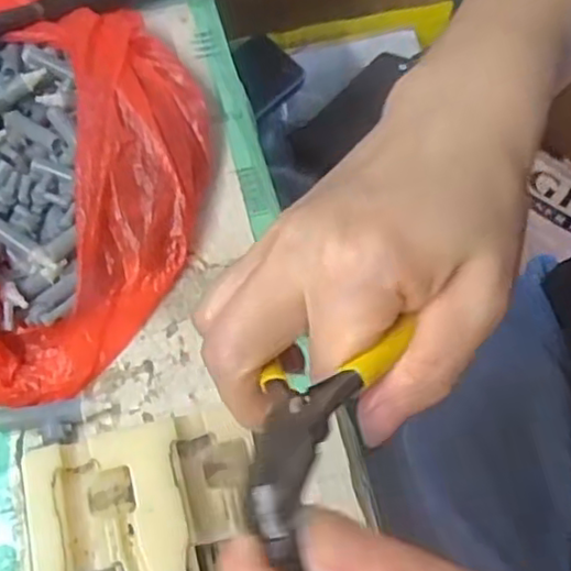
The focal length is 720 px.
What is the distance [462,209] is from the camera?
0.679 feet

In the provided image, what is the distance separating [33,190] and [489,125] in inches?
8.22

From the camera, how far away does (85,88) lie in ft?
1.107

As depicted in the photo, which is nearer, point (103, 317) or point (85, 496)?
point (85, 496)

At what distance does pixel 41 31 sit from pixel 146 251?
0.151 m

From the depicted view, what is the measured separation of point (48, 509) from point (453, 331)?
0.161m

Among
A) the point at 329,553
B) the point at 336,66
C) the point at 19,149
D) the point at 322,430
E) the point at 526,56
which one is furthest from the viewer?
the point at 336,66

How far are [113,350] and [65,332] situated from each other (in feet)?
0.075

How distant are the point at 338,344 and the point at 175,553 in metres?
0.110

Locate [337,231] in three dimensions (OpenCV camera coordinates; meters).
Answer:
(0.014, -0.015, 0.201)

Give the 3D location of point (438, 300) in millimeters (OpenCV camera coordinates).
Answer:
(41, 4, 204)

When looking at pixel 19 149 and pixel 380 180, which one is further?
pixel 19 149

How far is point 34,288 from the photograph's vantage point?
0.320 meters

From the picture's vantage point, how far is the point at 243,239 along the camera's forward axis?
34.7 centimetres

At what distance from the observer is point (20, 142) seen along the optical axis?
35.3 cm

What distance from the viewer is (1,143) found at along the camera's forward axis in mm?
350

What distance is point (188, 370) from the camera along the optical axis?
1.028 ft

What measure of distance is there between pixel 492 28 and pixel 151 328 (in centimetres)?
18.1

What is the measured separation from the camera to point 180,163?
338 mm

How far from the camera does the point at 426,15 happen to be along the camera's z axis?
813mm

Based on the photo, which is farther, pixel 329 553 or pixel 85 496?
pixel 85 496

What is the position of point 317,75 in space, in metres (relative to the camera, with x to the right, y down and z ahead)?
(0.033, -0.225, 0.787)

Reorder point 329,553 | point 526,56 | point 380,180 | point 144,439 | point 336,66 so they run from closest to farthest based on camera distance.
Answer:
point 329,553 → point 380,180 → point 526,56 → point 144,439 → point 336,66
